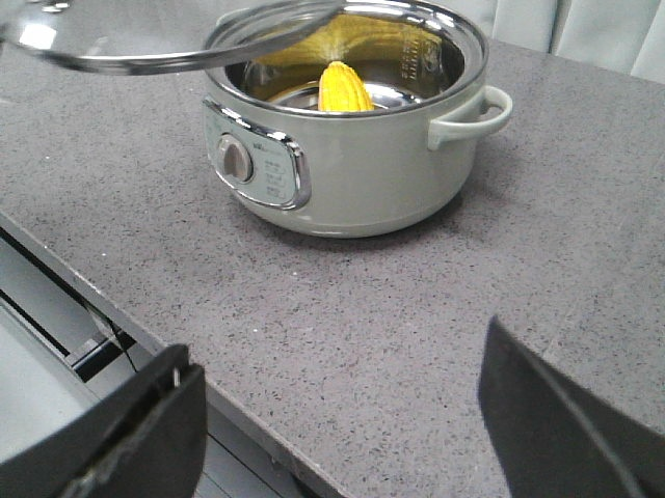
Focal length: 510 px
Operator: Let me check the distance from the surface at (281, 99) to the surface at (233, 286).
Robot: It comes to 22.2 cm.
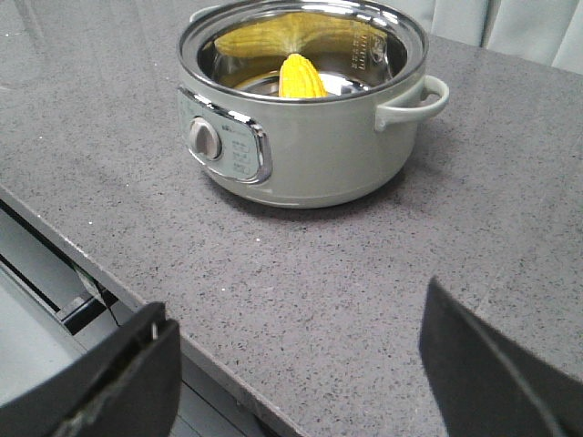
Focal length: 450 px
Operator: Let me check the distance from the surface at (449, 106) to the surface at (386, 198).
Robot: It comes to 20.8 cm.
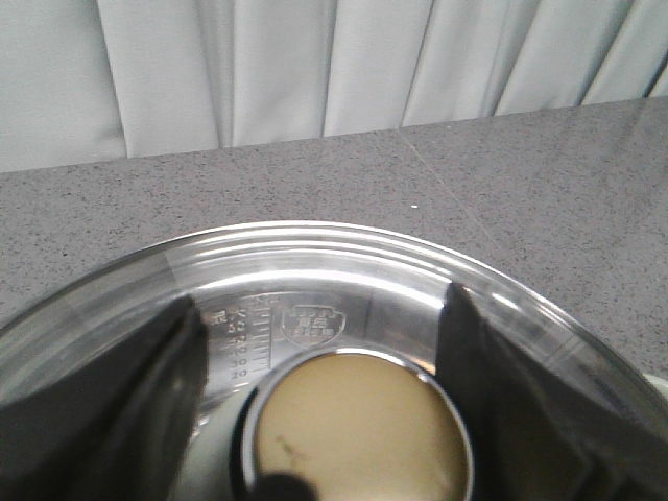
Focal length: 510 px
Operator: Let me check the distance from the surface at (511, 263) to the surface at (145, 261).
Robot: It comes to 31.1 cm.
